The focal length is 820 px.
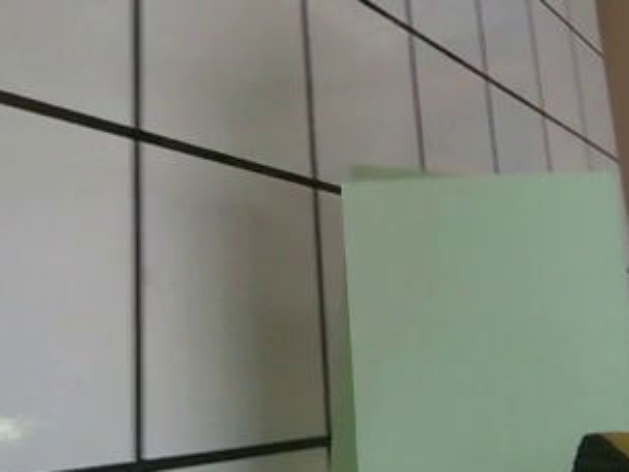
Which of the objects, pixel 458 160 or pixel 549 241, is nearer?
pixel 549 241

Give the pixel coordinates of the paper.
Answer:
(489, 373)

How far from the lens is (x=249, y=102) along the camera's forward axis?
1.006 feet

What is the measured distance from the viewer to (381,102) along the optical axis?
0.396m

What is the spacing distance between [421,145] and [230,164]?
15.8 centimetres

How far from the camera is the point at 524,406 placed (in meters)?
0.242

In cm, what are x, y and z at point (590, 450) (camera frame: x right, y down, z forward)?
(3.0, 2.3, 9.5)

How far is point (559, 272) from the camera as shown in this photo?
9.69 inches

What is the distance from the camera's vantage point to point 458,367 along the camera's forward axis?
23.8 cm

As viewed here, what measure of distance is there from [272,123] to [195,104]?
44 mm

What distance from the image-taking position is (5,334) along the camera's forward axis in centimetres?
20.5

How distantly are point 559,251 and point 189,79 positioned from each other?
132 mm

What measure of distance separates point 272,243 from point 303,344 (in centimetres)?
4.0

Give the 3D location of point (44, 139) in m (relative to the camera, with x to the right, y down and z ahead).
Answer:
(-0.076, -0.027, 0.223)

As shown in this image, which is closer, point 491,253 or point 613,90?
point 491,253

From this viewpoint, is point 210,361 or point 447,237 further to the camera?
point 210,361

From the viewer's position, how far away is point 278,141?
319mm

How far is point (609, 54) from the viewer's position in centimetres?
84.0
